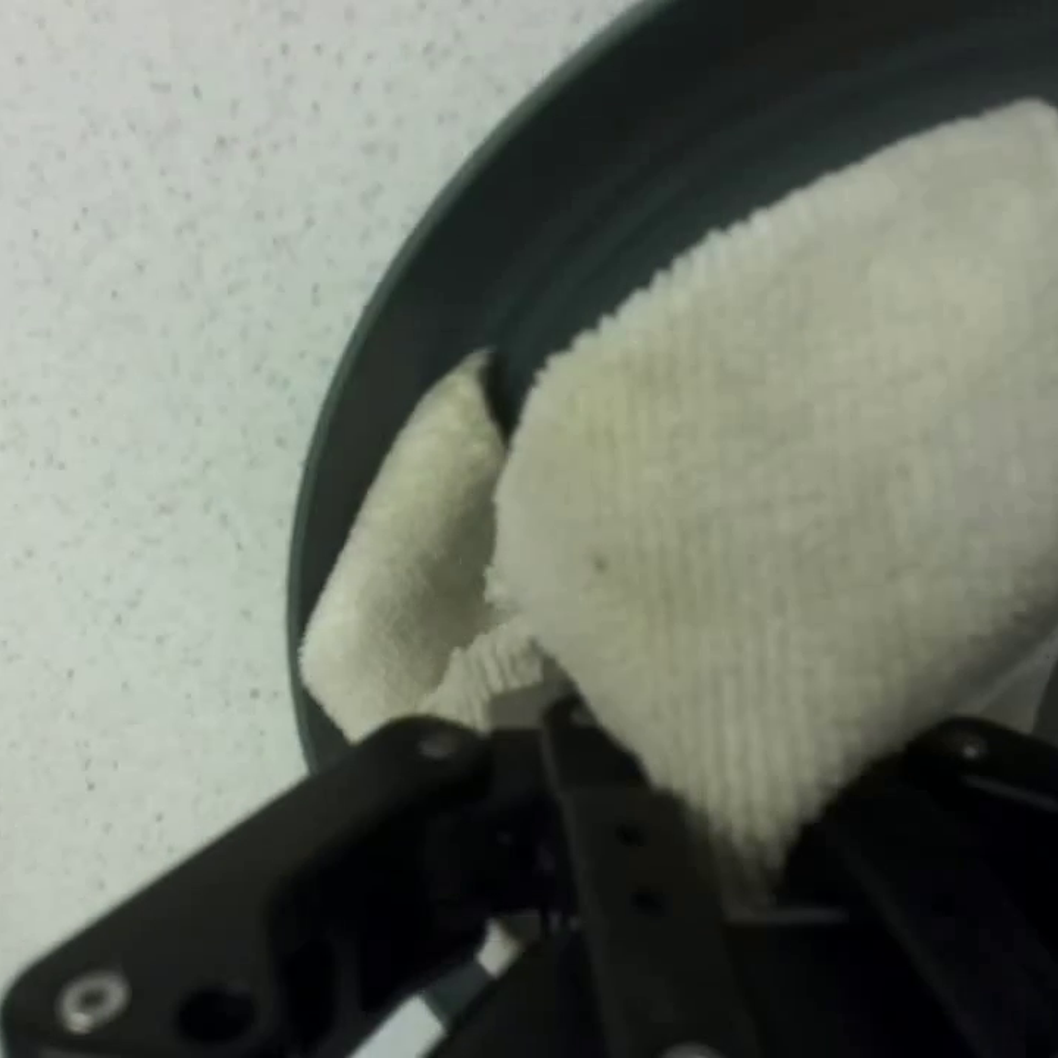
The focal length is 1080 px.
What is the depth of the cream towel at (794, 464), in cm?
11.8
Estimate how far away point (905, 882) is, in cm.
9.1
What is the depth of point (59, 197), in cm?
22.1
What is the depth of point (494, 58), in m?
0.182
